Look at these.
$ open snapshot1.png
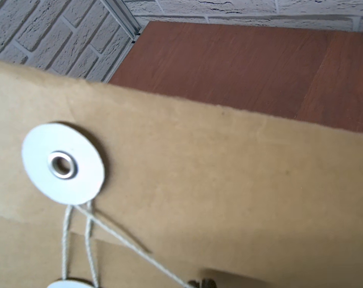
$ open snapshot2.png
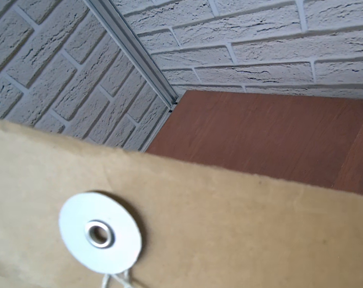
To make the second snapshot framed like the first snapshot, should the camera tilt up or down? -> down
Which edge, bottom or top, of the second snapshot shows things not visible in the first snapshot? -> top
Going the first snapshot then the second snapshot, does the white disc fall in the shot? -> yes
